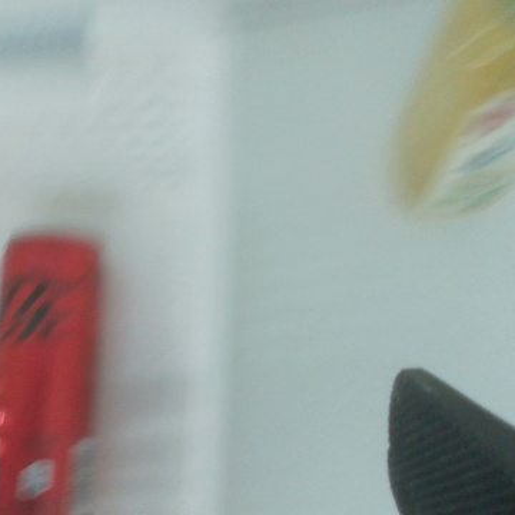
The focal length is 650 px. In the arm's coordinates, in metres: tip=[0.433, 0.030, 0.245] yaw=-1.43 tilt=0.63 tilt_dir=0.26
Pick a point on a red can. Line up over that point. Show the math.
Red can: pixel (45, 364)
Spot straight below the gripper: (225, 426)
Gap right in the picture ≈ -0.083 m
Gap up in the picture ≈ 0.031 m
Picture right, in the arm's axes = (cos(yaw), sin(yaw)) = (cos(-1.43), sin(-1.43)) = (0.140, -0.990)
Picture up, in the arm's axes = (-sin(yaw), cos(yaw)) = (0.990, 0.140)
Move = gap right × picture right + gap up × picture up = -0.083 × (0.140, -0.990) + 0.031 × (0.990, 0.140) = (0.019, 0.087) m
Target = tip + move = (0.433, 0.030) + (0.019, 0.087) = (0.452, 0.117) m
Length of the move = √(0.019² + 0.087²) = 0.089 m
Lined up already (within 0.02 m)? 0.089 ≥ 0.02, so no
